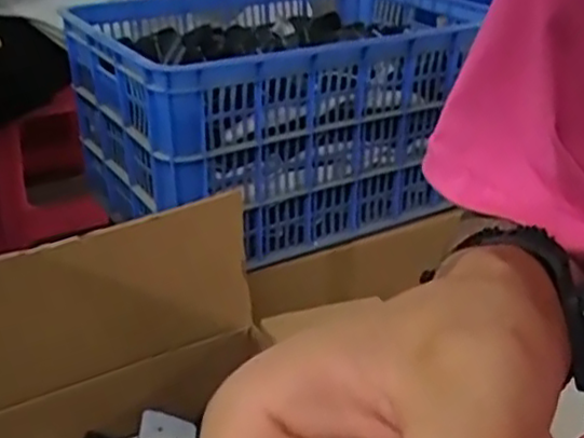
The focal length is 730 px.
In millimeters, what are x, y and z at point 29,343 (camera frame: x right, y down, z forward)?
(-268, 128, 752)

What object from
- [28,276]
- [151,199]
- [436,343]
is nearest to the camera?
[436,343]

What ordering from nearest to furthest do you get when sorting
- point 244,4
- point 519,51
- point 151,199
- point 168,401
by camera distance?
point 519,51
point 168,401
point 151,199
point 244,4

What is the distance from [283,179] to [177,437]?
352mm

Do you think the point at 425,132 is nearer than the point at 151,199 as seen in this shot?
No

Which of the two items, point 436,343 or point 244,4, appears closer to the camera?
point 436,343

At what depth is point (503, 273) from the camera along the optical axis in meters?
0.22

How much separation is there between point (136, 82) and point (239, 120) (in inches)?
5.20

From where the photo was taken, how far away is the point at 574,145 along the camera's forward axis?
32.6cm

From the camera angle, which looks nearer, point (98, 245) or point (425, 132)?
point (98, 245)

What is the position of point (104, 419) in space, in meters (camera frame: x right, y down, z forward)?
(-0.215, 0.229, 0.842)

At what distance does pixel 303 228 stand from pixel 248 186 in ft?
0.39

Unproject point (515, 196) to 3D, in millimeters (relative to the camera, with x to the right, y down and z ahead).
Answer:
(110, -11, 360)

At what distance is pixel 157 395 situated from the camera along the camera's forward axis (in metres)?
0.86

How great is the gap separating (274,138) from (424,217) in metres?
0.31

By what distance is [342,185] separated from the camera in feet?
3.38

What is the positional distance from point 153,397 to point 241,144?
32.3cm

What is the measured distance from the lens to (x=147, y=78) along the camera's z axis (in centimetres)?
85.9

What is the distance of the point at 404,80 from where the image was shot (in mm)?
1006

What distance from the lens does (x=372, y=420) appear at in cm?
15.4

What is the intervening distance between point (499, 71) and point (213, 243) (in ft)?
1.67

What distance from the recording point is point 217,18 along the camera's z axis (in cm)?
121.2

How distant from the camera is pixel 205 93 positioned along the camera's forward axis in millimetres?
851
